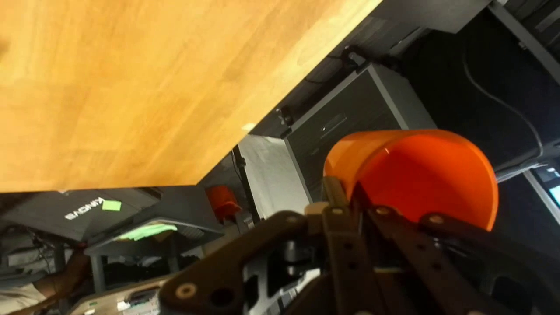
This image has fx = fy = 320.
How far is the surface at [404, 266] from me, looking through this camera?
~9cm
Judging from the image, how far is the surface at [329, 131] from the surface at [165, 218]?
~109cm
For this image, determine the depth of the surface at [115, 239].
~180cm
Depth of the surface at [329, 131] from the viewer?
~176cm
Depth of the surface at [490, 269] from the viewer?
~10cm
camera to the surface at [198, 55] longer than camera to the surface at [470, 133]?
No
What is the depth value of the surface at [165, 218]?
~191cm
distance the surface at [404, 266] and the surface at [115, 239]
~201cm
